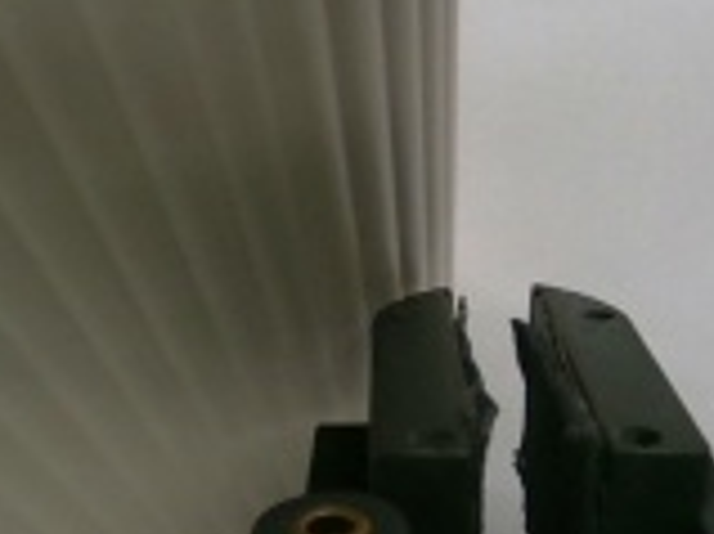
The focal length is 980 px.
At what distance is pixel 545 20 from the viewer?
17.6 cm

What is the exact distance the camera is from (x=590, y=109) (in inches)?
6.49

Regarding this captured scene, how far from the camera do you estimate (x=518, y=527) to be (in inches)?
4.51

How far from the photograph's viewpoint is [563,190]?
157mm

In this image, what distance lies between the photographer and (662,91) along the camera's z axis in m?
0.17

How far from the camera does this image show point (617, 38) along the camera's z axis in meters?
0.17
